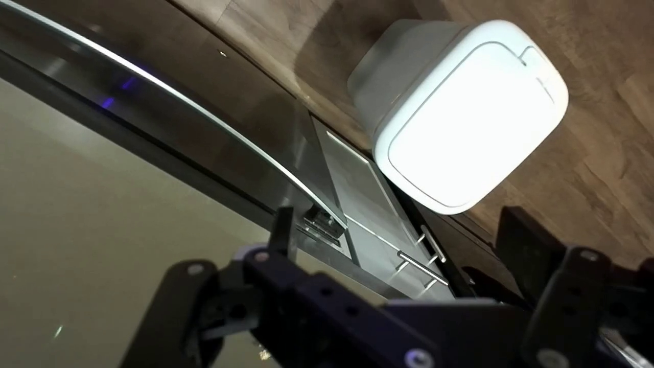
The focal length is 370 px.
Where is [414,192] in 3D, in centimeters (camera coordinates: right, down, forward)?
(19.1, 1.6, 83.6)

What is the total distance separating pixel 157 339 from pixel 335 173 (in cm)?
78.1

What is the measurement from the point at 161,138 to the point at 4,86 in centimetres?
13.8

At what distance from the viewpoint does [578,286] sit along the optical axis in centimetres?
9.4

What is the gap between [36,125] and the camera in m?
0.328

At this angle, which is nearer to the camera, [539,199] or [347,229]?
[347,229]

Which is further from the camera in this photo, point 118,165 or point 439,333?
point 118,165

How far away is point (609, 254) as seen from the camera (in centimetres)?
183.8

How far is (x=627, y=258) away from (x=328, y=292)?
2339 mm

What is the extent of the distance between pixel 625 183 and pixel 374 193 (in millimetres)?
1369

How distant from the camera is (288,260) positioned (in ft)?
0.373

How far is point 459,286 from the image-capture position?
2.418 ft

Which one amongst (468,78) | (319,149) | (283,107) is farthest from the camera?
(283,107)

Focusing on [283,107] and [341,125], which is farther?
[341,125]

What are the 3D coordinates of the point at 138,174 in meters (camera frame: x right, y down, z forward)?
(-0.185, -0.010, 0.365)

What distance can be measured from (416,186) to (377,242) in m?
0.210

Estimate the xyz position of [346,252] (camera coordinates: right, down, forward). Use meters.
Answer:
(0.025, 0.096, 0.537)

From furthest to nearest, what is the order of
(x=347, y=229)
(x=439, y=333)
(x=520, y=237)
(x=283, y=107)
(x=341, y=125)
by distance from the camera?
(x=341, y=125), (x=283, y=107), (x=347, y=229), (x=520, y=237), (x=439, y=333)

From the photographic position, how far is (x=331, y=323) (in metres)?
0.081

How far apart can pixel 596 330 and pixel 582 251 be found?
4.8 centimetres

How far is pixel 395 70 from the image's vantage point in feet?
3.002

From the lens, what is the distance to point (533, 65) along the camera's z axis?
74.2 centimetres

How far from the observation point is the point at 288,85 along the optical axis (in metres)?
1.257
